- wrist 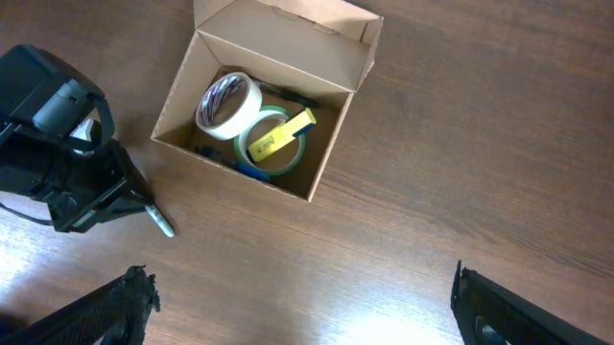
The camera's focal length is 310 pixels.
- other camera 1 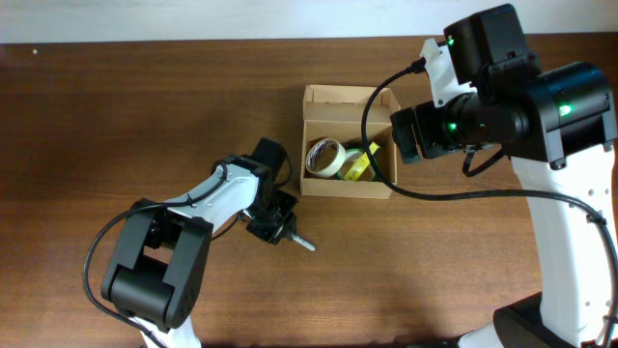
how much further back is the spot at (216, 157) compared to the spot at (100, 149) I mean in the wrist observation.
81 mm.
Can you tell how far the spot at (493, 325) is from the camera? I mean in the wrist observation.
76 mm.
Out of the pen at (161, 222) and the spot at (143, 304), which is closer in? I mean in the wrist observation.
The spot at (143, 304).
